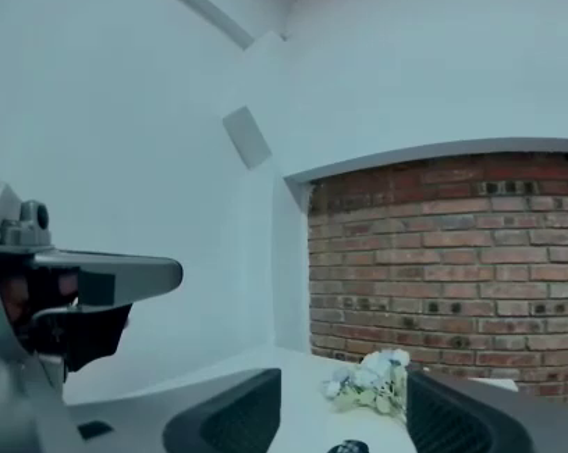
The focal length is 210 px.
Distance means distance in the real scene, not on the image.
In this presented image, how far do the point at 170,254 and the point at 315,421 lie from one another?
2.008 ft

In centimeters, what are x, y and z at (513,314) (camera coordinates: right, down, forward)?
(69.5, 24.9, 35.9)

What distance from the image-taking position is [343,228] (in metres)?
0.820

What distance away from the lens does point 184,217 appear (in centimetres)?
71.5

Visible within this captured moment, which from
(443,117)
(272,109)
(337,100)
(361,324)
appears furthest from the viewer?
(272,109)

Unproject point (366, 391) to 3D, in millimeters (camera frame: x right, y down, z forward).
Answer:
(142, 312, 297)

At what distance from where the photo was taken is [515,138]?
1.183 feet

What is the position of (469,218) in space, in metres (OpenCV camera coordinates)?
(0.596, -0.053, 0.520)

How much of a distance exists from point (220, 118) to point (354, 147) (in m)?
0.555

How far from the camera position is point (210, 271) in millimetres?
750

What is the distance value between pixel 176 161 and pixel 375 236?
745mm

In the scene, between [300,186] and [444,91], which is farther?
[300,186]

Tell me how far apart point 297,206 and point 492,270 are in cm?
78.6

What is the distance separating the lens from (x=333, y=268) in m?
0.813

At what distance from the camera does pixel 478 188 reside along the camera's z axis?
1.697 ft

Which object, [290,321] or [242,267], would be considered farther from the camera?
[242,267]

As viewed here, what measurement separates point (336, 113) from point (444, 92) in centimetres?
39.1

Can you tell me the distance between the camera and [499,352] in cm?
35.5

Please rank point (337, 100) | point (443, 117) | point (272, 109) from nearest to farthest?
point (443, 117), point (337, 100), point (272, 109)

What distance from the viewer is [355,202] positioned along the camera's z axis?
0.807m

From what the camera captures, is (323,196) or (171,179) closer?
(171,179)

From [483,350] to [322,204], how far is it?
0.842 metres

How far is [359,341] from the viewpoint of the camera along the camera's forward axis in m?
0.680
